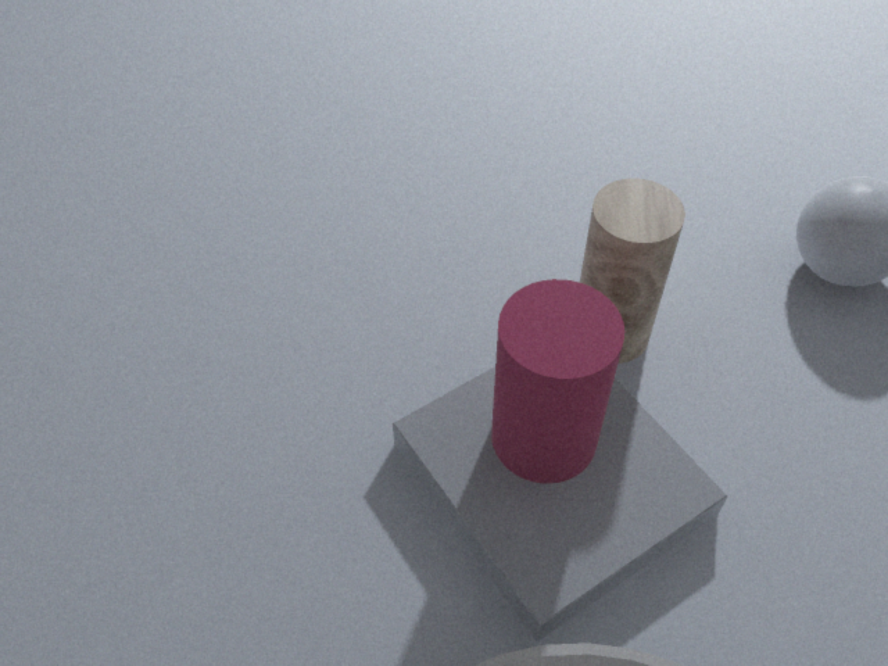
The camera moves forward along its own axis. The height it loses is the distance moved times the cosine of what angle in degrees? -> 37
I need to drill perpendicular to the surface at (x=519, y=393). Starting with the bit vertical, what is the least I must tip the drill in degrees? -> 90
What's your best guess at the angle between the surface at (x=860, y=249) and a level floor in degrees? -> 64
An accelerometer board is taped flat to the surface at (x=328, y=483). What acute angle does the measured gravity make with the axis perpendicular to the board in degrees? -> 0
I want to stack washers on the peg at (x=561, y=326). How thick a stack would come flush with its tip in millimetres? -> 60
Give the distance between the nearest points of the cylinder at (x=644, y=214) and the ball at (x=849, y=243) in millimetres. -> 65
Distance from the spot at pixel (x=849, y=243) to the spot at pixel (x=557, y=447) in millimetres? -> 147
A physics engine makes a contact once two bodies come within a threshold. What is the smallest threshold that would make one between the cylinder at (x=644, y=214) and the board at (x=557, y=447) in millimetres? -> 5
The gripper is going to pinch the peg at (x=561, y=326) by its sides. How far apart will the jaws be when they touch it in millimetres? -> 36
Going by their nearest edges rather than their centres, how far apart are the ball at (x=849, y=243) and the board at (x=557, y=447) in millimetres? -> 98
